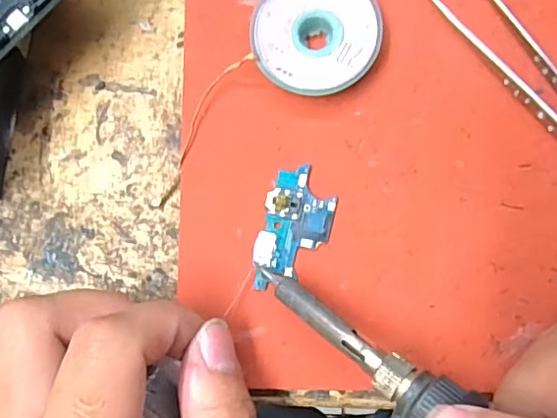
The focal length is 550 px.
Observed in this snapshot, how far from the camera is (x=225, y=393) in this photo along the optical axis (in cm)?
16.6

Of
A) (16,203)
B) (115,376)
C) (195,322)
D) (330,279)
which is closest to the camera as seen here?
(115,376)

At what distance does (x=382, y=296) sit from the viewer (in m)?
0.190

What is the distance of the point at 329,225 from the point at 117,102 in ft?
0.314

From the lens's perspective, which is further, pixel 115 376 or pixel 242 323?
pixel 242 323

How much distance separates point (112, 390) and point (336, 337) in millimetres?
67

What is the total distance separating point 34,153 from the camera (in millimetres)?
216

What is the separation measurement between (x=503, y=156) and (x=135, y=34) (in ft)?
0.479

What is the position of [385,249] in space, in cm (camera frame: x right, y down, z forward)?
(3.8, 1.4, 19.2)

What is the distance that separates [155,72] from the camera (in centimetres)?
21.5

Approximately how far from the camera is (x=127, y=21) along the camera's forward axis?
0.218 metres

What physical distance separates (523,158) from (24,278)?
18.9 centimetres

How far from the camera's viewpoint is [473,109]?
0.637 feet

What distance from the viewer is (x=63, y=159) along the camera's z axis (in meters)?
0.215

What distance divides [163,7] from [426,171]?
0.120m

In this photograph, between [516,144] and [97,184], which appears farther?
[97,184]

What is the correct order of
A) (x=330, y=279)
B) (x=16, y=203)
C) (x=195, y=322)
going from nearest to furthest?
(x=195, y=322) → (x=330, y=279) → (x=16, y=203)

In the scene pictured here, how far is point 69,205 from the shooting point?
0.699 ft

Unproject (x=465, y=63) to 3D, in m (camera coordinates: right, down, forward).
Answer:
(0.067, -0.052, 0.196)

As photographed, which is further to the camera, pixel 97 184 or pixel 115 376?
pixel 97 184

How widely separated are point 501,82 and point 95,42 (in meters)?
0.154

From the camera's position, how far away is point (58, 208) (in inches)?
8.41

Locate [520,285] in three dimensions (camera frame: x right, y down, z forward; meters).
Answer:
(0.083, 0.026, 0.185)
